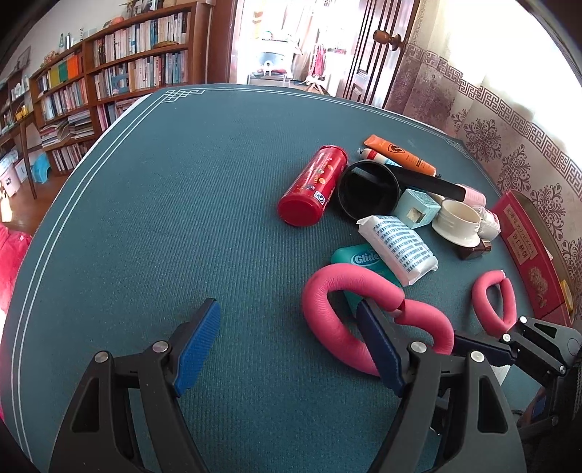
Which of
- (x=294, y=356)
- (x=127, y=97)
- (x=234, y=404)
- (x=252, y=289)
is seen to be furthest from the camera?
(x=127, y=97)

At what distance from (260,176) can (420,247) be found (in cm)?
14.7

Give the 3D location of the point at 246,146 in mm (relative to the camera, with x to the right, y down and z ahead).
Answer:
(-44, -104, 222)

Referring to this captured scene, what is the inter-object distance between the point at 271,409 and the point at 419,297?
130mm

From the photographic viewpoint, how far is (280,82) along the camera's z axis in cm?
260.1

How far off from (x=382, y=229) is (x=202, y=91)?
1.317 ft

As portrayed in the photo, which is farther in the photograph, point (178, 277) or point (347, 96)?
point (347, 96)

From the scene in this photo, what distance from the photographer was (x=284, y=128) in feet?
0.855

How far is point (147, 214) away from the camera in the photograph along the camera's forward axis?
0.498 feet

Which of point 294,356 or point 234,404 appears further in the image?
point 294,356

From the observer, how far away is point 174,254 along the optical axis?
0.137 m

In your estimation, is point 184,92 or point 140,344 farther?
point 184,92

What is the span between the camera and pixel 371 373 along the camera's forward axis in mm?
105

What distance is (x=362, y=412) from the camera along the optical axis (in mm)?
96

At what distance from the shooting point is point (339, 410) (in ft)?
0.314

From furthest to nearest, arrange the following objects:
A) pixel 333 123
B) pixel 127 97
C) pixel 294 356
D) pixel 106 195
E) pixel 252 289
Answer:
pixel 127 97
pixel 333 123
pixel 106 195
pixel 252 289
pixel 294 356

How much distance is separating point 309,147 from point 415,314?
0.206 metres

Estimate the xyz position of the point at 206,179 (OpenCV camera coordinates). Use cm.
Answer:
(-7.1, -5.6, 18.3)

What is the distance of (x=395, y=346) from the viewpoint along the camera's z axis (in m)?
0.072

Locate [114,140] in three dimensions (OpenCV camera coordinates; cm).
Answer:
(-23.3, -13.7, 20.9)

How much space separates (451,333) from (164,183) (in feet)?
0.829

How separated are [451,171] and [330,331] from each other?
0.370 metres

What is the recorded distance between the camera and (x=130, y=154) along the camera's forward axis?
0.639ft
